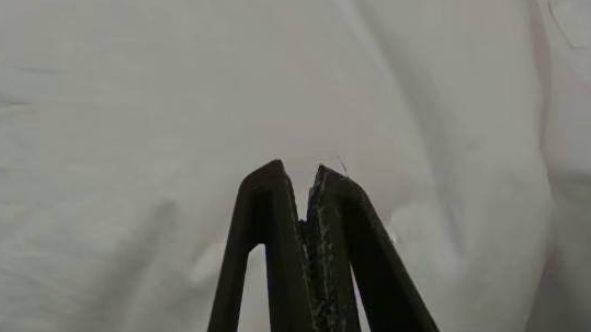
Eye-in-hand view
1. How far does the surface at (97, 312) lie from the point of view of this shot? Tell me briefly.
From the lens, the surface at (97, 312) is about 298 millimetres away.
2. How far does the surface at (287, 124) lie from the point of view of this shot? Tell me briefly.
From the lens, the surface at (287, 124) is about 322 millimetres away.
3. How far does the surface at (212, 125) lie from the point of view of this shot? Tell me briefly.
From the lens, the surface at (212, 125) is about 316 millimetres away.
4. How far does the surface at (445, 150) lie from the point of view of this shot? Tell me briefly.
From the lens, the surface at (445, 150) is about 326 millimetres away.
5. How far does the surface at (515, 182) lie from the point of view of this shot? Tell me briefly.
From the lens, the surface at (515, 182) is about 313 millimetres away.
